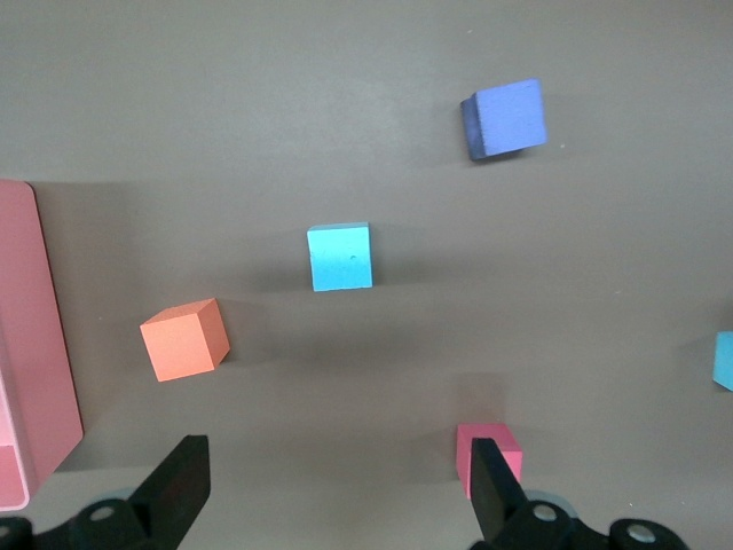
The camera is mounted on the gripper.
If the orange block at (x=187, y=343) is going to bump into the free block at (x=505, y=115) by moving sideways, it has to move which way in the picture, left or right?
Right
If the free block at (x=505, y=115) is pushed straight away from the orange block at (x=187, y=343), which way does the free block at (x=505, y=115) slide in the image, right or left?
Right
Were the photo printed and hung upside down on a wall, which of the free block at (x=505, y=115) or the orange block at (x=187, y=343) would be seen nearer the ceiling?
The orange block
